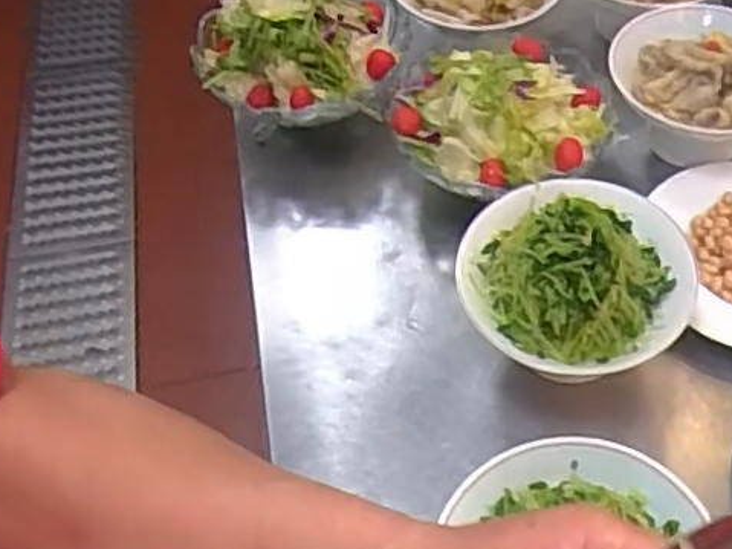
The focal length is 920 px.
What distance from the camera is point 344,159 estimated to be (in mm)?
1021

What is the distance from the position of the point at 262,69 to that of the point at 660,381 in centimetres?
50.1

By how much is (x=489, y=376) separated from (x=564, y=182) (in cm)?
18.6

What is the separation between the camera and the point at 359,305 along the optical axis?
2.935 ft

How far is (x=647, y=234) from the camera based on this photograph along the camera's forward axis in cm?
77.6

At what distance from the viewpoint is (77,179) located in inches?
87.67

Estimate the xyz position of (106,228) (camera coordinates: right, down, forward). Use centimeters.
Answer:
(-55.4, -10.1, 211.5)

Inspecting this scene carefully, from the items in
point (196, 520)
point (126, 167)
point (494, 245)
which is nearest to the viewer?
point (196, 520)

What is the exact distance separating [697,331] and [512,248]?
0.628ft

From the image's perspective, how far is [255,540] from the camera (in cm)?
40.0

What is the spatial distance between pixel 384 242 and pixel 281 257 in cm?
10.4

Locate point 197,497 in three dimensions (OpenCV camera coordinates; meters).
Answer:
(-0.069, 0.094, 0.409)

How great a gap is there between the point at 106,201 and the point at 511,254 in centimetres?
158.6

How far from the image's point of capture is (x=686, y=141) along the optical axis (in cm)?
91.2

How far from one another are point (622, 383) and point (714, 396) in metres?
0.083

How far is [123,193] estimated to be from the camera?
217.0cm

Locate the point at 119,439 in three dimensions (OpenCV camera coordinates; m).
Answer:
(-0.106, 0.072, 0.430)

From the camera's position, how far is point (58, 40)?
2.694 metres

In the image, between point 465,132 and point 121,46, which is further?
point 121,46

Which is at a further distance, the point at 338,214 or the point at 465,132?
the point at 338,214

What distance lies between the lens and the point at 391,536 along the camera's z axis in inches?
15.24

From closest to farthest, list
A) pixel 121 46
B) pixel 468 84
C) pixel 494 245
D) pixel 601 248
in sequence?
pixel 601 248 → pixel 494 245 → pixel 468 84 → pixel 121 46

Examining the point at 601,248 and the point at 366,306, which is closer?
the point at 601,248
